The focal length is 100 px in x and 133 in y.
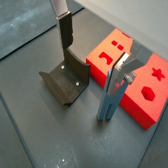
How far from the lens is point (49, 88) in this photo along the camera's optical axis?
335mm

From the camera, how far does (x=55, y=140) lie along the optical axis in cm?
26.8

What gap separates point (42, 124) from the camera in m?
0.28

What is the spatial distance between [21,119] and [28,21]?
31.1cm

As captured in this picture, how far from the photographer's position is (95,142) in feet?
0.87

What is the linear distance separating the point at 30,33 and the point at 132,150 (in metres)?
0.48

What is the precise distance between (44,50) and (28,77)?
108mm

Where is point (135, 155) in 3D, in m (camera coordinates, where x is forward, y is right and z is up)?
(0.253, 0.133, -0.135)

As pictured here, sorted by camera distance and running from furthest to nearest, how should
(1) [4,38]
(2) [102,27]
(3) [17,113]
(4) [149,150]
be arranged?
(2) [102,27]
(1) [4,38]
(3) [17,113]
(4) [149,150]

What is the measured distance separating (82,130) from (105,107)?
83mm

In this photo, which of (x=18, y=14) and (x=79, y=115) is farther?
(x=18, y=14)

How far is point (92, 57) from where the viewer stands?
0.33m

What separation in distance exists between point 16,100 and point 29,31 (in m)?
0.24

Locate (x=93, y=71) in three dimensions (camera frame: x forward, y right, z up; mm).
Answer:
(335, 37, 31)

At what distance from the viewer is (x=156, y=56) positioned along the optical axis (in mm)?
333

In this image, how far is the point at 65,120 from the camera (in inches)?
11.46

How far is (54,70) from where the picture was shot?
0.36 meters

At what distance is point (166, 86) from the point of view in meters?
0.28

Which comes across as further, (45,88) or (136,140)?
(45,88)

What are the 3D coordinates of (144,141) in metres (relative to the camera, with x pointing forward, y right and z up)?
(0.267, 0.163, -0.114)

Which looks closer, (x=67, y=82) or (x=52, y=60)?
(x=67, y=82)

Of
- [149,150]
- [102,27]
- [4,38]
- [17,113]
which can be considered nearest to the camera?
[149,150]

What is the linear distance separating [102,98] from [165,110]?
0.705 feet
